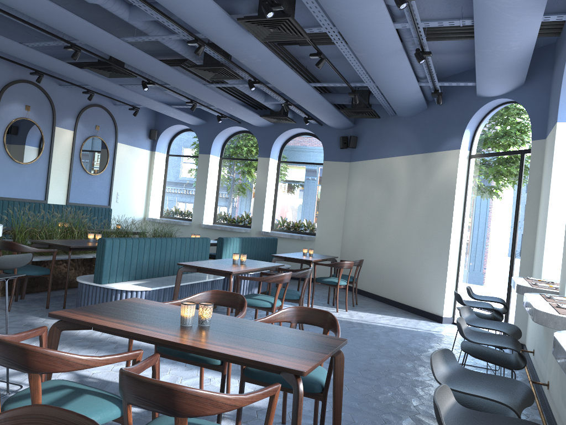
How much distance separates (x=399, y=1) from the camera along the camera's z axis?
419cm

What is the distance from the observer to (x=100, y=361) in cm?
205

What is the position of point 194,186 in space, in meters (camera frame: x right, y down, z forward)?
(-2.26, -0.67, 12.59)

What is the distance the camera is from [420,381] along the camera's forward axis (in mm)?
4516

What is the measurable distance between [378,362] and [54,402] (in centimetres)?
356

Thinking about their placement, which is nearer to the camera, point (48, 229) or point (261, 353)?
point (261, 353)

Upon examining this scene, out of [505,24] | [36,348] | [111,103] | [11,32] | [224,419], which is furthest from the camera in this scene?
[111,103]

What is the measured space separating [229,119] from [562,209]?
811 centimetres

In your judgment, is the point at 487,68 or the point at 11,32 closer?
the point at 487,68

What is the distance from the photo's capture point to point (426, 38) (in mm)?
6243

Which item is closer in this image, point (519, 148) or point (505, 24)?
point (505, 24)

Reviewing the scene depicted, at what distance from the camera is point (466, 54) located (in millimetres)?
6874

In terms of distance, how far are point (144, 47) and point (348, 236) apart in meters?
5.36

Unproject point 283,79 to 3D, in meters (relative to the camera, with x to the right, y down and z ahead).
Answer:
(0.01, -1.96, 7.26)

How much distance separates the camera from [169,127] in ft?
40.6

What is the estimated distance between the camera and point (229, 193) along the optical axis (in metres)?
12.2

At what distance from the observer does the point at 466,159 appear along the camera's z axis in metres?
7.57

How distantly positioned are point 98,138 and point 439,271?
7.64 meters

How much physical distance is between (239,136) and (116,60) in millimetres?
4520

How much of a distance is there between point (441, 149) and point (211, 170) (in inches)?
235

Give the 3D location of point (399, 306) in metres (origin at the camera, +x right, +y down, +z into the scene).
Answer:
(2.01, 1.63, 8.47)

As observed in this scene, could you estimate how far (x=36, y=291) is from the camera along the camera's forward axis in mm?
6669

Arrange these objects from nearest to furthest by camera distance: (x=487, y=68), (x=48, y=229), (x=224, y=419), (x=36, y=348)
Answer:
(x=36, y=348) < (x=224, y=419) < (x=487, y=68) < (x=48, y=229)
